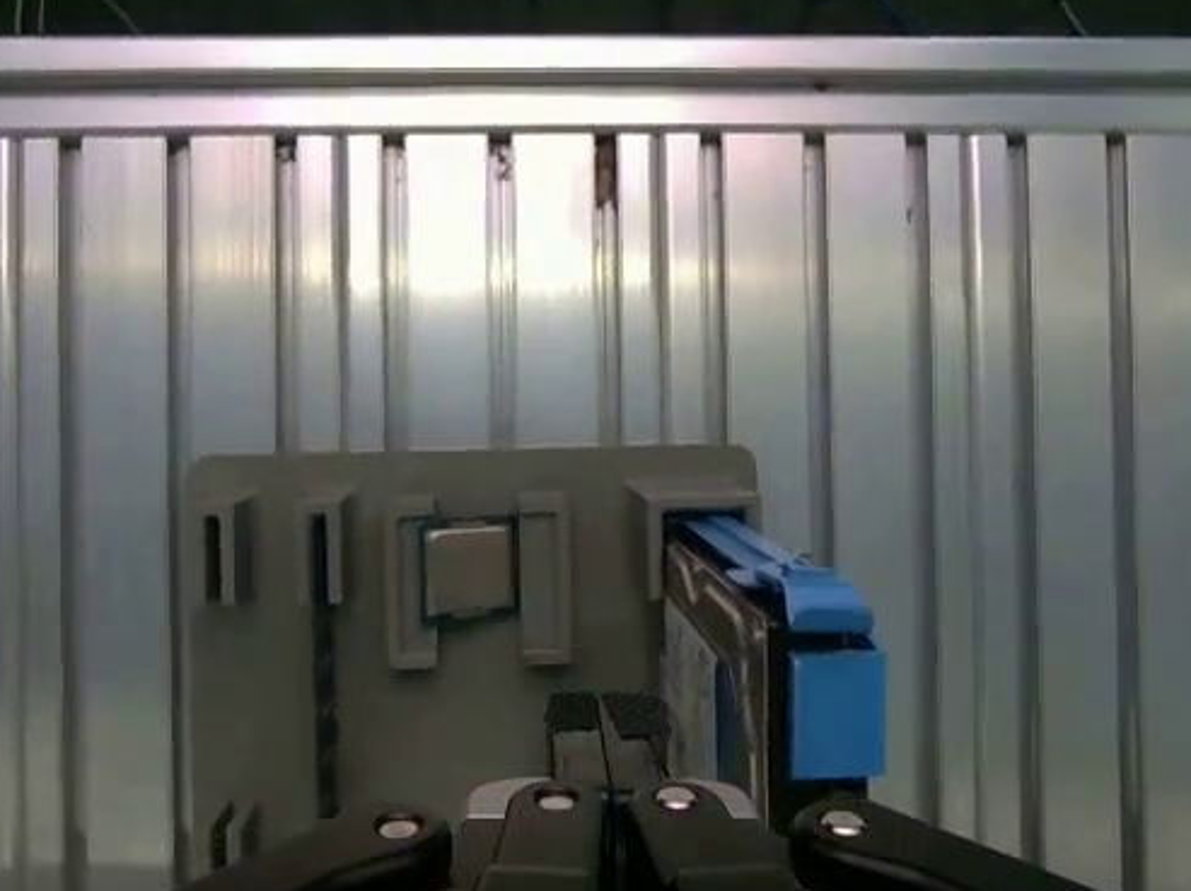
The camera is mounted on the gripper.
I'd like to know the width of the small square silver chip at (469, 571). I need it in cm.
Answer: 3.1 cm
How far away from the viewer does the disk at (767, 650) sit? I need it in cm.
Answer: 20.4 cm
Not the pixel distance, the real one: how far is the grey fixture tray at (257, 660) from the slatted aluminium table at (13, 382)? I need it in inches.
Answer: 5.4 in
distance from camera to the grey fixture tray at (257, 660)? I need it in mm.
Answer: 344 mm
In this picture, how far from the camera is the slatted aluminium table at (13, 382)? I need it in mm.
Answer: 352 mm
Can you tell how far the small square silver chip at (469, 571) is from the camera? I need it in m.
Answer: 0.339 m
